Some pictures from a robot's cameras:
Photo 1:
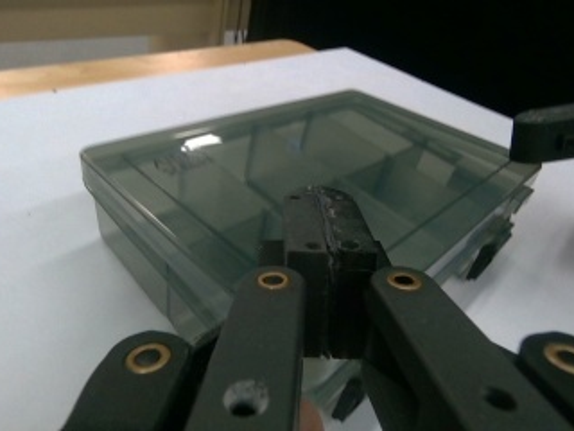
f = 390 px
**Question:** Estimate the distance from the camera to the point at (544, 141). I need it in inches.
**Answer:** approx. 7.9 inches

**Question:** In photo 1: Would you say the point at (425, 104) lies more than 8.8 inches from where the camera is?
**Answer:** yes

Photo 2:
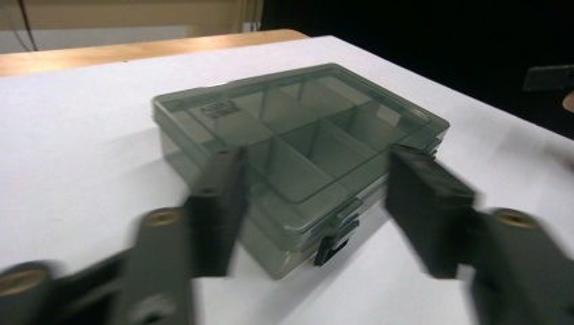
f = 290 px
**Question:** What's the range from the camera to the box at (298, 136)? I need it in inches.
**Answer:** approx. 8.0 inches

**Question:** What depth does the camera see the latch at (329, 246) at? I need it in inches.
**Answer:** approx. 6.3 inches

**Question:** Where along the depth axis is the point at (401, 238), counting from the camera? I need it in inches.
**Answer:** approx. 7.9 inches

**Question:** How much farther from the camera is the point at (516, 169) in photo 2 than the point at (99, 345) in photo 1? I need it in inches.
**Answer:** 6.4 inches

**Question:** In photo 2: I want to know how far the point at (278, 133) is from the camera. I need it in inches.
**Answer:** approx. 7.7 inches

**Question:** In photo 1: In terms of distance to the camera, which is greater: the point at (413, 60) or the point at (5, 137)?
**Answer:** the point at (413, 60)

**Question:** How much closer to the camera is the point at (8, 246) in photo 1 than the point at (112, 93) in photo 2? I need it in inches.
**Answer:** 3.7 inches

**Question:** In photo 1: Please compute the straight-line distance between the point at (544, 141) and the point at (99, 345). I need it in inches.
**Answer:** approx. 8.9 inches

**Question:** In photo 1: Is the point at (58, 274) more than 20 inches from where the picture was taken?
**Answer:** no

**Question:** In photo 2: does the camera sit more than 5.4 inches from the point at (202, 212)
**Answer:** no

